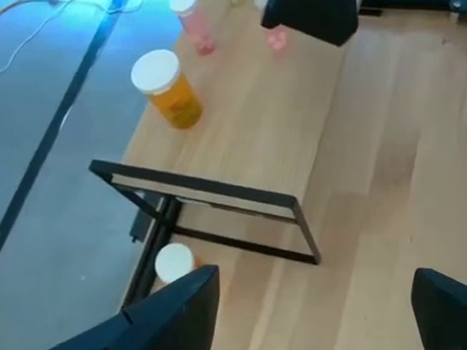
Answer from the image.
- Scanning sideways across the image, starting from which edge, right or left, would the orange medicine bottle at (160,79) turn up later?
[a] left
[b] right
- [b]
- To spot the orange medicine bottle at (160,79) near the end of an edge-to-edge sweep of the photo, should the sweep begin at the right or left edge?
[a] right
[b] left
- [a]
